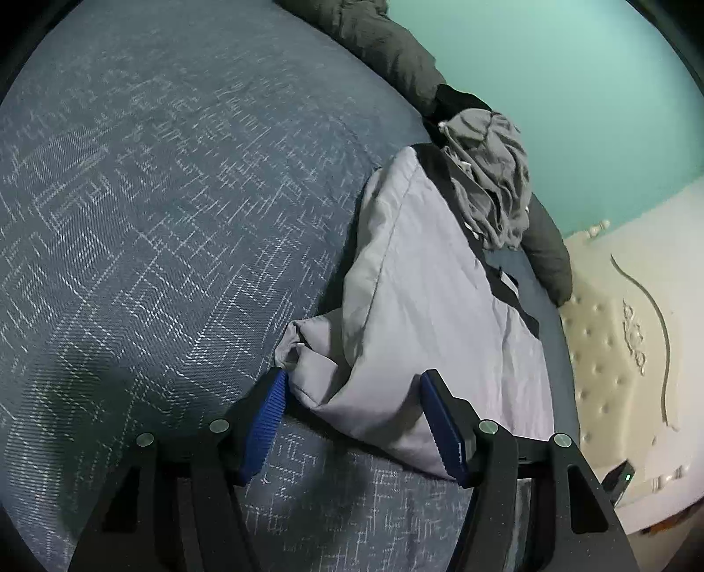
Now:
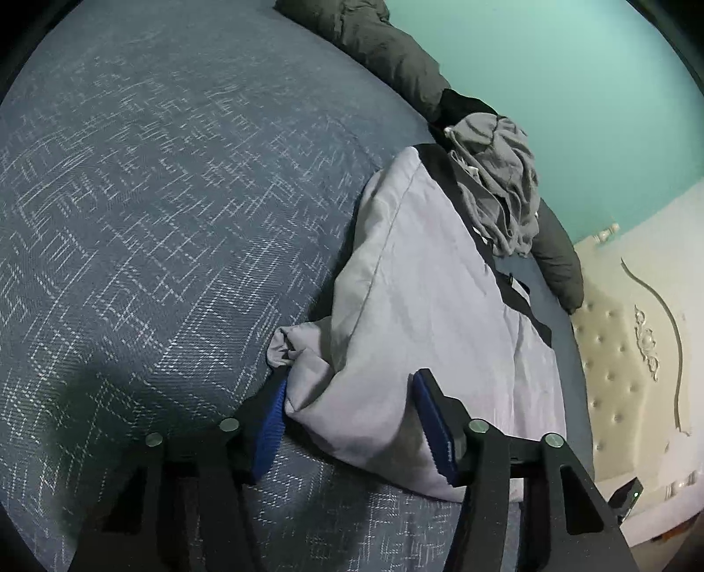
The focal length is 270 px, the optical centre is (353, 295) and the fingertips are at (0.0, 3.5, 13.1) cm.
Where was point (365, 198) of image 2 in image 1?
[366, 197]
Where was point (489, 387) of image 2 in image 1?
[483, 380]
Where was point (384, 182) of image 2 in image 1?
[385, 183]
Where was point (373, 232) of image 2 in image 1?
[377, 232]
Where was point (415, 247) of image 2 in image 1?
[415, 247]
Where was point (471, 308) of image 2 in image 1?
[467, 303]
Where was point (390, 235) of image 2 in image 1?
[392, 235]
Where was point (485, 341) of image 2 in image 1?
[480, 335]
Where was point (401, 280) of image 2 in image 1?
[404, 277]
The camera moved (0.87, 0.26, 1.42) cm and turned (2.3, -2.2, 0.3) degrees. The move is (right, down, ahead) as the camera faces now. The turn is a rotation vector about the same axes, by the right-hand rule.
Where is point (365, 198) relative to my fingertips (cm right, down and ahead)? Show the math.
Match in image 1: (366, 197)
Lens distortion: small
With the camera's turn undone = (366, 197) rotated by (-2.3, 2.2, -0.3) degrees = (376, 209)
Shift in x = 376 − 365 = 11 px
Pixels from centre = 376 − 353 = 23 px
Depth = (focal length × move right − pixels from centre × move ahead) ÷ shift = (270 × 0.87 − 23 × 1.42) ÷ 11 = (234.9 − 32.66) ÷ 11 = 202.24 ÷ 11 = 18.4 cm
Right of the camera ≈ 0.8 cm
Down from the camera ≈ -6.9 cm
Offset = (right, down, depth) − fingertips = (0.8, -6.9, 18.4) − (0.0, 3.5, 13.1) = (0.8, -10.4, 5.3) cm
Would the fingertips close on that exact spot? no
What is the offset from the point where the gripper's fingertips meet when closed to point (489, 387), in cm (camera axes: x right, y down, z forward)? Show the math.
Match in image 1: (483, 380)
Lens distortion: too large to triangulate
Depth by eye ≈ 17.2 cm
Right of the camera ≈ 10.0 cm
Down from the camera ≈ 6.7 cm
Offset = (right, down, depth) − fingertips = (10.0, 6.7, 17.2) − (0.0, 3.5, 13.1) = (10.0, 3.2, 4.1) cm
Would the fingertips close on that exact spot? no
